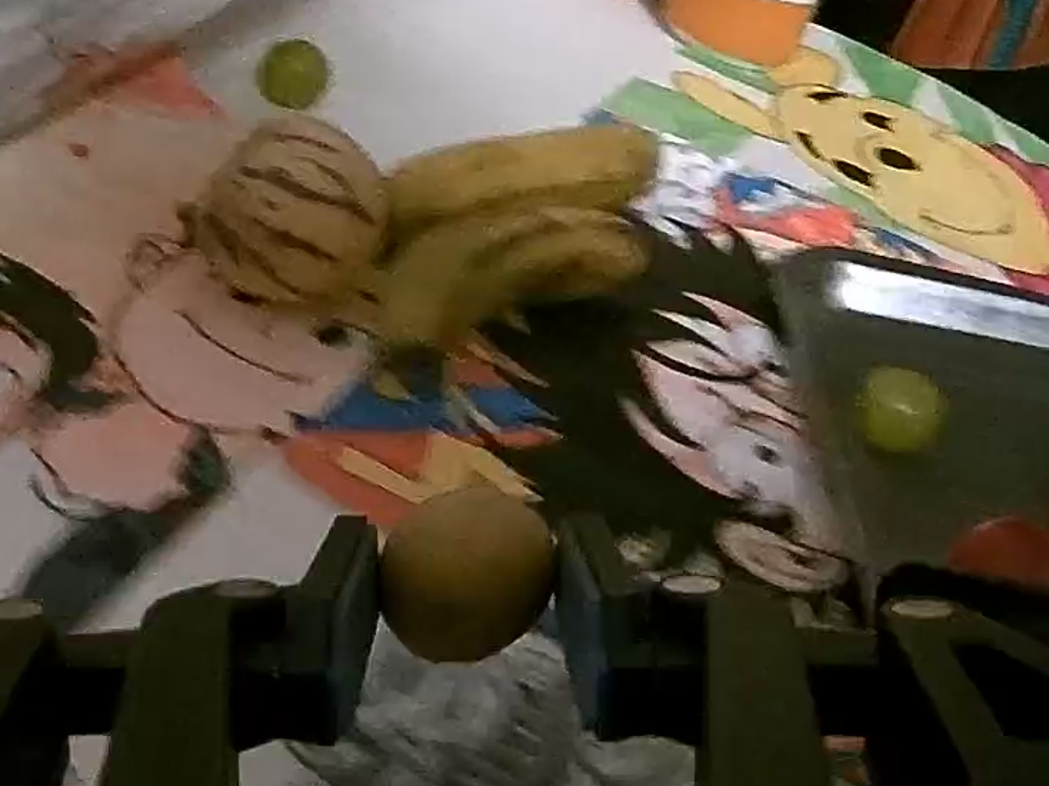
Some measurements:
[request] Where would you grab the striped pale melon, its left or right side, to pull it in toward the middle of the image?
[reply] right
[request] Would the striped pale melon be right of centre in a horizontally flipped copy of this image?
[reply] yes
